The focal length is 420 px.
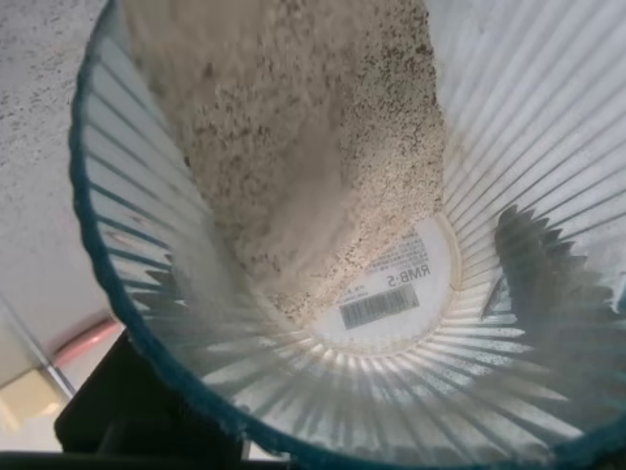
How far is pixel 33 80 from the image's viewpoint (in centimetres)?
24.1

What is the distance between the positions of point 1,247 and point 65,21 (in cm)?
27.3

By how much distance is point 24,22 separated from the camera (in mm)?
205

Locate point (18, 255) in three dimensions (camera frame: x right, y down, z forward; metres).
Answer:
(-0.297, 0.020, 0.442)

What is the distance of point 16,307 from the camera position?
592mm

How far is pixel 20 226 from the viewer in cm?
38.9

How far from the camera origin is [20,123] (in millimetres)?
267

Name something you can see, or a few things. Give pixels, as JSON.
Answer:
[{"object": "cup", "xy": [419, 379]}]

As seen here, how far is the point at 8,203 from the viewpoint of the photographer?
340 millimetres

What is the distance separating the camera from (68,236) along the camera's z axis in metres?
0.49

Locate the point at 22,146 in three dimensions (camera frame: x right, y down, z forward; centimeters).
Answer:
(-19.1, -5.8, 28.9)

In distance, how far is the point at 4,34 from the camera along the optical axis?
0.20 meters
